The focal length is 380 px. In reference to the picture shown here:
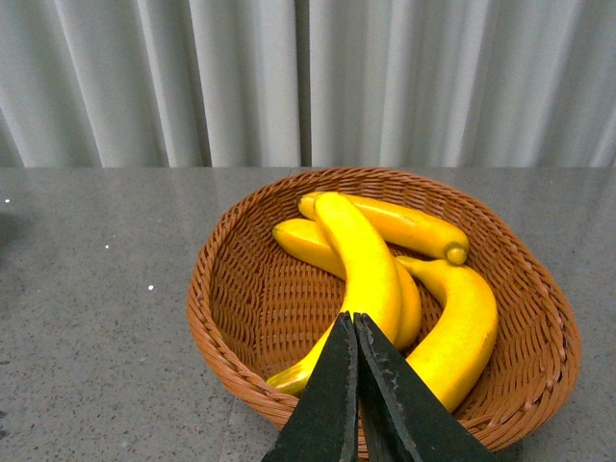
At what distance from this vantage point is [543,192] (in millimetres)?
553

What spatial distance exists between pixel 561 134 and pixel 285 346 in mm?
610

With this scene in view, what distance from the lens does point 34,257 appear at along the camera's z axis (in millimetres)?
417

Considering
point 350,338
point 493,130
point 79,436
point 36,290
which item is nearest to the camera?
point 350,338

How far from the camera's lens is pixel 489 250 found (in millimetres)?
329

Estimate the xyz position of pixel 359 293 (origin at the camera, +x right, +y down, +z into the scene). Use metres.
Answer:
(0.034, 0.038, 0.254)

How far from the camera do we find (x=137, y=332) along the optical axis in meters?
0.32

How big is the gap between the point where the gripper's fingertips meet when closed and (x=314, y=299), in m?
0.24

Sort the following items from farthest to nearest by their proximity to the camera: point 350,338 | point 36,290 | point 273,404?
point 36,290, point 273,404, point 350,338

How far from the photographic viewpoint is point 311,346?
288 mm

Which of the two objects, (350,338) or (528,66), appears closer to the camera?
(350,338)

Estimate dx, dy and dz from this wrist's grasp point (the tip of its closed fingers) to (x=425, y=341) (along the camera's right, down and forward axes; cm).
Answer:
(6.9, 4.7, 15.1)

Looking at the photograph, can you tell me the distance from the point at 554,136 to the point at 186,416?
2.239ft

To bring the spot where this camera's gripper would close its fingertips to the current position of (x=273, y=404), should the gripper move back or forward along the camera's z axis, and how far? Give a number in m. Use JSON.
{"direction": "forward", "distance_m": 0.084}

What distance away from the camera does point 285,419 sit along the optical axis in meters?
0.18

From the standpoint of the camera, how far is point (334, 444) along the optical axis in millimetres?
63

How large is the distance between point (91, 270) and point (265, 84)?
1.263 ft

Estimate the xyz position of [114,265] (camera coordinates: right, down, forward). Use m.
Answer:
(-0.205, 0.031, 0.401)

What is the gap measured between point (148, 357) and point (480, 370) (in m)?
0.24

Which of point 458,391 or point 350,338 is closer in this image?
point 350,338

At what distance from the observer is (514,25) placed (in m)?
0.55

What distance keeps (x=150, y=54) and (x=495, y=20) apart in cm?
50.8

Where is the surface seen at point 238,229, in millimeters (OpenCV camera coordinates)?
(-65, -6, 357)

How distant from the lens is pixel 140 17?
0.59 metres

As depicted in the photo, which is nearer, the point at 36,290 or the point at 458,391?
the point at 458,391

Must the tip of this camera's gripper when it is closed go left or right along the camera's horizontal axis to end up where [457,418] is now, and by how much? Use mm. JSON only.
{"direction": "right", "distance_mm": 82}

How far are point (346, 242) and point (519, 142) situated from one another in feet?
1.64
